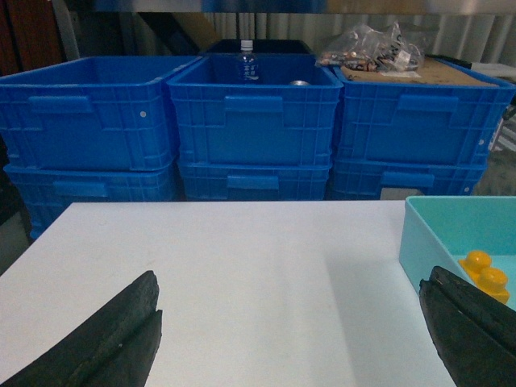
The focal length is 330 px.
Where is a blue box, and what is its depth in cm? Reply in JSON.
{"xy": [272, 122], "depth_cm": 60.0}
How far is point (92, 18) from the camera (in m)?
0.980
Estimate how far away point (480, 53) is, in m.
1.968
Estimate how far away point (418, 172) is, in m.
0.674
